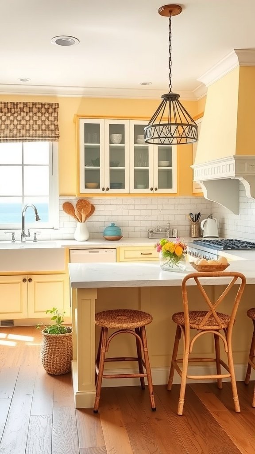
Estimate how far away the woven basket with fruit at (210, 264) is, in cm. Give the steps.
Opposite edges: (192, 266), (229, 263)
Physical span parallel to the image plane ≈ 24.8 cm
Apparent span = √((229 − 192)² + (266 − 263)²) = 37 px
Focal length ≈ 450 px
Depth = focal length × physical span / apparent span = 450 × 24.8 / 37 = 301.6 cm
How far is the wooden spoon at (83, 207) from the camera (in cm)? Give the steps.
Opposite edges: (85, 199), (85, 215)
Physical span parallel to the image plane ≈ 20.7 cm
Apparent span = 215 − 199 = 16 px
Depth = focal length × physical span / apparent span = 450 × 20.7 / 16 = 582.2 cm
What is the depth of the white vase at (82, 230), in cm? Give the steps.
Opposite edges: (81, 222), (81, 241)
Physical span parallel to the image plane ≈ 23.4 cm
Apparent span = 241 − 222 = 19 px
Depth = focal length × physical span / apparent span = 450 × 23.4 / 19 = 554.2 cm
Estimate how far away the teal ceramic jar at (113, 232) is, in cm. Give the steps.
Opposite edges: (102, 233), (122, 233)
Physical span parallel to the image plane ≈ 23.6 cm
Apparent span = 122 − 102 = 20 px
Depth = focal length × physical span / apparent span = 450 × 23.6 / 20 = 531.0 cm
